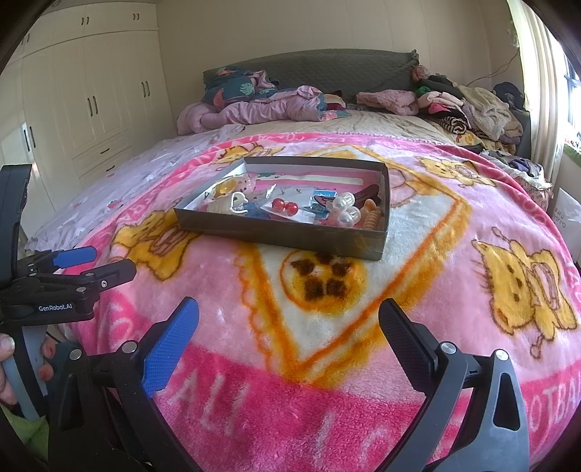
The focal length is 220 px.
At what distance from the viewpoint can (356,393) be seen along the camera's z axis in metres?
0.132

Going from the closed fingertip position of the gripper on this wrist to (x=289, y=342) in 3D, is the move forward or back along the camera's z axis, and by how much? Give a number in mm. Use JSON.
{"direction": "forward", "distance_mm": 49}

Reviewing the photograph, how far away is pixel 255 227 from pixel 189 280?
103mm

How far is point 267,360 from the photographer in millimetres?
167

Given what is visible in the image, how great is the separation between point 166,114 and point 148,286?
3.010m

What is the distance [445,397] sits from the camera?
40 millimetres

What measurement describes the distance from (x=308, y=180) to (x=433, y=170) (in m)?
0.313

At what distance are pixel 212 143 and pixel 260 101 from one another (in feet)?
1.943

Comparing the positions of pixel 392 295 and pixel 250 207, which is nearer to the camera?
pixel 392 295

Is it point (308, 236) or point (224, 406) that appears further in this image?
point (308, 236)

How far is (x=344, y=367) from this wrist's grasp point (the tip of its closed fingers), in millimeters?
81

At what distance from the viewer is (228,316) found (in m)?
0.204

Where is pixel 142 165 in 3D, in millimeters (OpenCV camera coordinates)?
(-687, -345, 848)

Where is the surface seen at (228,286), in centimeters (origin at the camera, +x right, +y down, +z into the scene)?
(-6.5, 5.1, 23.0)

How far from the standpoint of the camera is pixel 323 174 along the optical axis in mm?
422

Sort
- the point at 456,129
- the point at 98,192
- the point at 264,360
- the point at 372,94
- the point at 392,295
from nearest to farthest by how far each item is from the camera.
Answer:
the point at 264,360 < the point at 392,295 < the point at 98,192 < the point at 456,129 < the point at 372,94

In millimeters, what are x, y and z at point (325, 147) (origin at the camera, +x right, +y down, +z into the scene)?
(108, -262, 600)

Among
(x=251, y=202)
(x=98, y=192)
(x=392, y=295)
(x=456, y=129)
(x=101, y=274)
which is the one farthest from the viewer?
(x=456, y=129)

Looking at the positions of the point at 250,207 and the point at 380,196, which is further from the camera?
the point at 380,196

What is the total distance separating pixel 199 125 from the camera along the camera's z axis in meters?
1.412

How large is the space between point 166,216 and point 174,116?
2888mm

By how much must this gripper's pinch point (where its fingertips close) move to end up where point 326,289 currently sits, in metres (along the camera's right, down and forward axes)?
(0.037, 0.014, 0.087)

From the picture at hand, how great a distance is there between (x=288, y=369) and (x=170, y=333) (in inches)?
4.53

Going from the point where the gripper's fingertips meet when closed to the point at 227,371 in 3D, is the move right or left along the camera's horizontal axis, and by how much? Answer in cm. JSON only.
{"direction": "left", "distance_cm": 5.3}

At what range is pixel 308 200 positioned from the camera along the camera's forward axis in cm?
30.8

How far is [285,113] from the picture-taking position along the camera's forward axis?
124.7cm

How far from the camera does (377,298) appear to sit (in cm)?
19.7
